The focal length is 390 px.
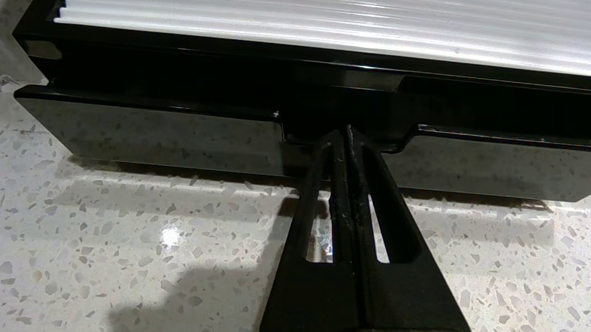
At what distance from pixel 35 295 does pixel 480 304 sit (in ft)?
0.57

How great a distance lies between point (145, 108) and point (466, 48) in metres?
0.11

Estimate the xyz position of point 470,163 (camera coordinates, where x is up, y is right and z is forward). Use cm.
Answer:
(0.1, 6.5, 14.0)

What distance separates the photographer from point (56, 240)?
0.524ft

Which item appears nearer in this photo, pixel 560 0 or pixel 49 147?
pixel 560 0

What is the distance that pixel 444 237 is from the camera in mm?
167

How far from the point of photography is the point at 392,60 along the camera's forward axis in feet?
0.40

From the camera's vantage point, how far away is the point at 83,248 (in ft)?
0.52

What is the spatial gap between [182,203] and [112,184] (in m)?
0.03

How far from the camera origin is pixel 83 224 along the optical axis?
0.535 ft

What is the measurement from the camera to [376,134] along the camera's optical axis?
0.14 metres

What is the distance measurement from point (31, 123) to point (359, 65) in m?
0.16

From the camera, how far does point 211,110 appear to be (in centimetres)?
12.7

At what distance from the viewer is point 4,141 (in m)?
0.18

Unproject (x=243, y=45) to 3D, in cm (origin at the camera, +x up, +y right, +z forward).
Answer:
(3.8, -1.6, 12.3)

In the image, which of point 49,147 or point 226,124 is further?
point 49,147

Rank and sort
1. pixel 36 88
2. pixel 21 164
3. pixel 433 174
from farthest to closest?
1. pixel 21 164
2. pixel 433 174
3. pixel 36 88

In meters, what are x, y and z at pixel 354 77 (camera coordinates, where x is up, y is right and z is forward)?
(0.028, 0.019, 0.124)

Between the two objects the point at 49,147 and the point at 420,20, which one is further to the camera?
the point at 49,147

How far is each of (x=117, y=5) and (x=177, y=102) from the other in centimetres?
3.8

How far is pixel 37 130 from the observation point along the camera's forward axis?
7.22 inches

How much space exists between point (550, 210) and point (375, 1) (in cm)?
12.7

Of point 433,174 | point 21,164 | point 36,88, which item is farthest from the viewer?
point 21,164
